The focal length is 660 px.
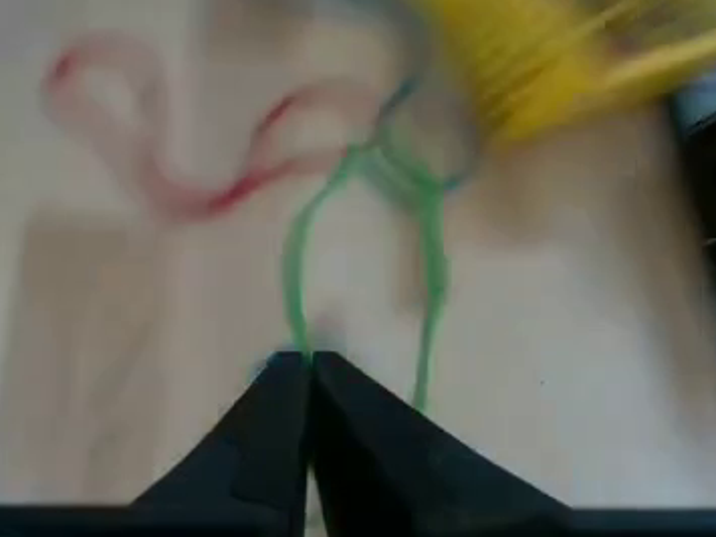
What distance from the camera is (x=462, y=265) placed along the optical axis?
8.89 inches

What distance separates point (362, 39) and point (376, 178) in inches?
2.45

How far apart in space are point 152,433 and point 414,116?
0.478 ft

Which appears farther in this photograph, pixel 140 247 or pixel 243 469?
pixel 140 247

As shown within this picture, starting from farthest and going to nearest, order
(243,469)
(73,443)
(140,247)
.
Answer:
(140,247) > (73,443) > (243,469)

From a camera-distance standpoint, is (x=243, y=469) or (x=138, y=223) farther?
(x=138, y=223)

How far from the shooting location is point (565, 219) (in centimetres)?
24.5

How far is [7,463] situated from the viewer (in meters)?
0.16

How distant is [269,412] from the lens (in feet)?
0.27

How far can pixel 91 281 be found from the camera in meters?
0.19

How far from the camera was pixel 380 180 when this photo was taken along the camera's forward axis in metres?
0.23

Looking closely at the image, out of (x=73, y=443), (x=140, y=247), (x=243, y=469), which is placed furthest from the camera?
(x=140, y=247)

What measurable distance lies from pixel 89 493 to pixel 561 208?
0.601 ft

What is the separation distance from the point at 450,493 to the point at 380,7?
0.24 metres

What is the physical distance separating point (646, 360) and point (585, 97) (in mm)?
88

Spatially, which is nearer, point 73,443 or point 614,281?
point 73,443

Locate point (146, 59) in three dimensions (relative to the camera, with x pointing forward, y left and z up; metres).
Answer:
(0.224, 0.076, 0.075)

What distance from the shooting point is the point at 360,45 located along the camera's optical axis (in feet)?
0.83

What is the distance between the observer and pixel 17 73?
8.19 inches

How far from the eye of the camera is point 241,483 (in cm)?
6.3

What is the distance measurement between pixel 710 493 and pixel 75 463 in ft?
0.62

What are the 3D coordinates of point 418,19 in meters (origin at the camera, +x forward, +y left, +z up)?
(0.267, -0.023, 0.099)

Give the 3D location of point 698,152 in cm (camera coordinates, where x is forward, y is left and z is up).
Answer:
(25.5, -12.0, 4.2)
